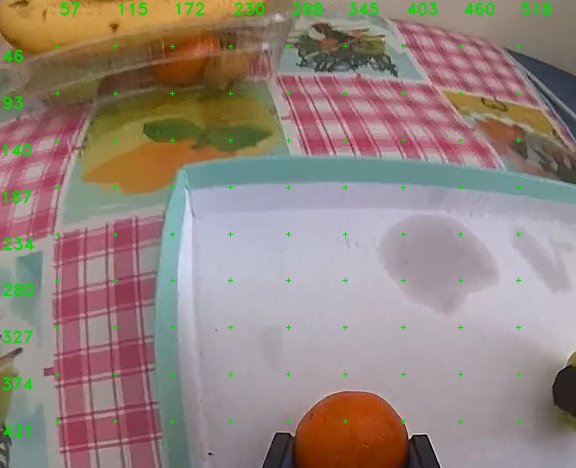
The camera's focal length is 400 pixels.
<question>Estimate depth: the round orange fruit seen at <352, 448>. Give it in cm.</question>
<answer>9.2 cm</answer>
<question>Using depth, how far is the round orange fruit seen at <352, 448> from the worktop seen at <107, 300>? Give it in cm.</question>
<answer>11.3 cm</answer>
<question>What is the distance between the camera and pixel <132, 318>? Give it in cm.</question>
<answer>14.6 cm</answer>
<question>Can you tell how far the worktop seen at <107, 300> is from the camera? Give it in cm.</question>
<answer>14.9 cm</answer>
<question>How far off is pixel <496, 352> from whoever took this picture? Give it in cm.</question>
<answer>14.6 cm</answer>
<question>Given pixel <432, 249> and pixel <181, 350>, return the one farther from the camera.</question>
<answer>pixel <432, 249></answer>
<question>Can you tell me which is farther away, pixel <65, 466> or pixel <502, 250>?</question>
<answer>pixel <502, 250></answer>
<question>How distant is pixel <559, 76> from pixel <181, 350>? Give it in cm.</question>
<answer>49.8 cm</answer>
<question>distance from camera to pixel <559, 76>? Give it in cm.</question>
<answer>37.5 cm</answer>
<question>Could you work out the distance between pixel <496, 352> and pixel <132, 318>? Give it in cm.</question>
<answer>15.3 cm</answer>
